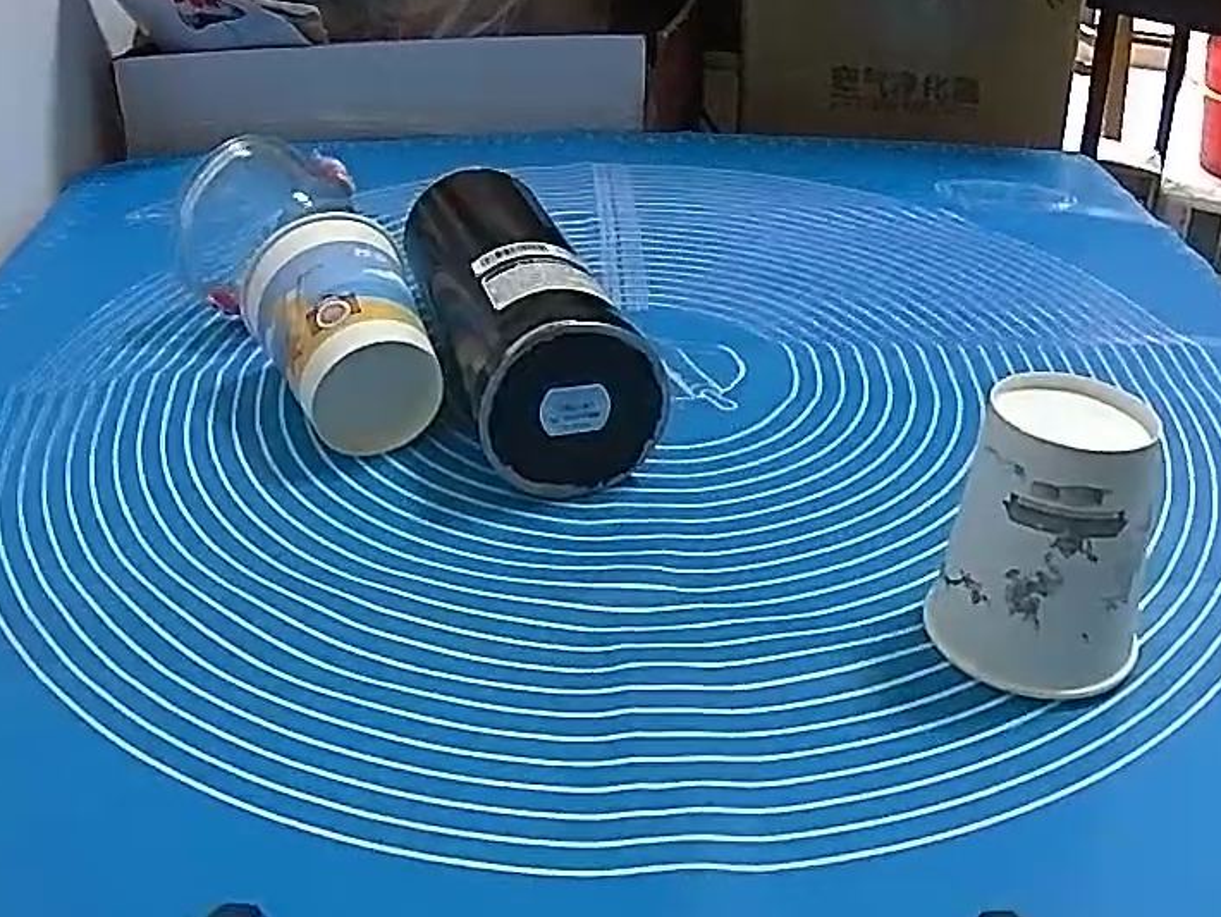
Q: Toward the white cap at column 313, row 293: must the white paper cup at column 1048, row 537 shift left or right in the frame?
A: left
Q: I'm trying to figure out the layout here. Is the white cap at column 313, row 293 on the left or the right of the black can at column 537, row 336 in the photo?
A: left
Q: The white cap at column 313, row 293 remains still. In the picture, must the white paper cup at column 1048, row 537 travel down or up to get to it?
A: up
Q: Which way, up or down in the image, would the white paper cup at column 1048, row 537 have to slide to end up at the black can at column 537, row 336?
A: up
